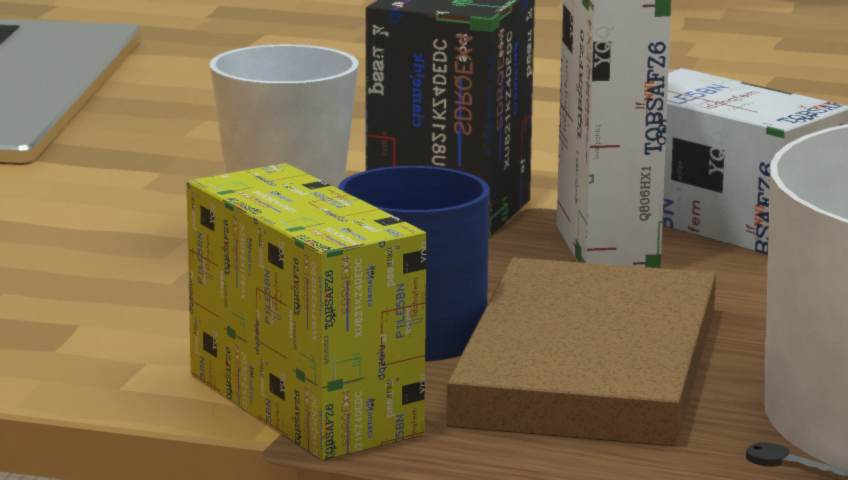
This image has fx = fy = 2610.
From the viewpoint of this photo, the key seen at (x=784, y=457) is 1.16 meters away.
The spot at pixel (x=429, y=177) sits 1.32 meters from the camera.
The estimated depth of the spot at pixel (x=96, y=354) from the camera is 1.28 meters.
